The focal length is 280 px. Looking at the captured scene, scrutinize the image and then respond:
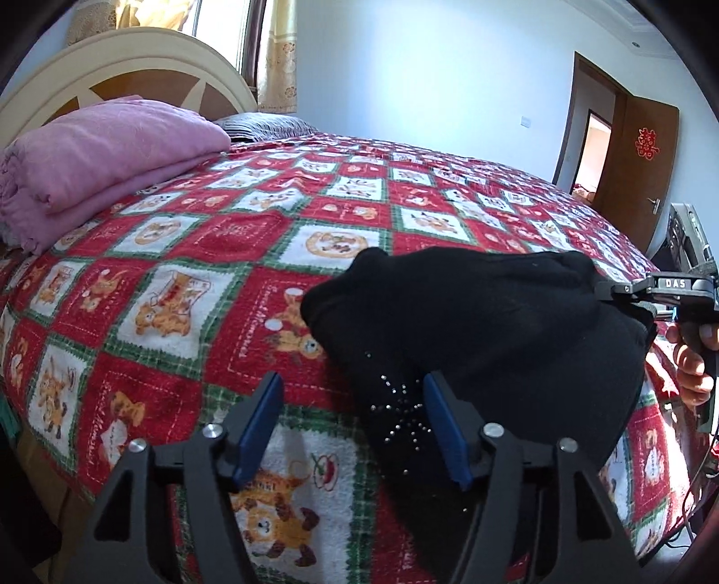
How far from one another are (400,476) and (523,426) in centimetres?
5.8

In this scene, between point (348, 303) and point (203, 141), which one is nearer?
point (348, 303)

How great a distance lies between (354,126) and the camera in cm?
194.6

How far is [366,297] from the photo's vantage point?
5.08 inches

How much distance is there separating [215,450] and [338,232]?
0.215 m

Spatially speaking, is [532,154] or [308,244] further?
[532,154]

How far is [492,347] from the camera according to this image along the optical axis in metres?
0.118

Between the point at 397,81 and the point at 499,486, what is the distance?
8.139ft

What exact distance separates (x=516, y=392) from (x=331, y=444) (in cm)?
8.8

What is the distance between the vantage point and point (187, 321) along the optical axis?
0.490 ft

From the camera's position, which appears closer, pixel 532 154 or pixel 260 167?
pixel 260 167

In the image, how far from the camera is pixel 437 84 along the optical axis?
5.280ft

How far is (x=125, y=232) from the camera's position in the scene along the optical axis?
0.227 meters

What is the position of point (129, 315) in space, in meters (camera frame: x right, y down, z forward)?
(-0.156, 0.006, 0.147)

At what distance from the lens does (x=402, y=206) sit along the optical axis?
12.99 inches

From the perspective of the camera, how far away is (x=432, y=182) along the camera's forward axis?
0.481 meters

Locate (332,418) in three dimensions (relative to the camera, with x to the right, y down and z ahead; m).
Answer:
(-0.008, 0.052, 0.121)
